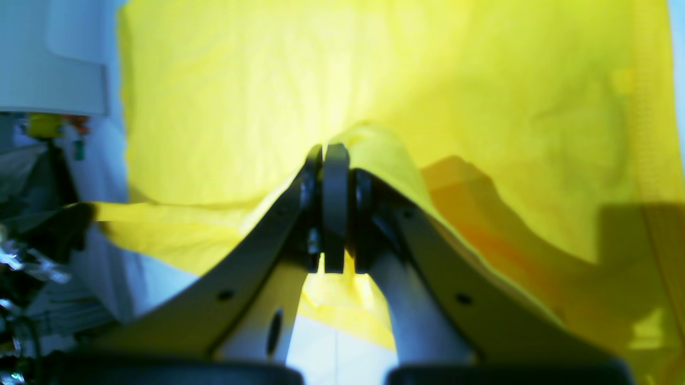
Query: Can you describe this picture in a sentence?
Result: A dark gripper reaches over bright yellow fabric that is partly folded over on a pale surface, with a blurry dark shape at the left edge.
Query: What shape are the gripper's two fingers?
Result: They are narrow where they meet at the tips and spread apart toward the bottom of the photo, like an upside-down V.
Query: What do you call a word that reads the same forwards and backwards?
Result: A palindrome
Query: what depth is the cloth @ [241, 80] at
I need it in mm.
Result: 311 mm.
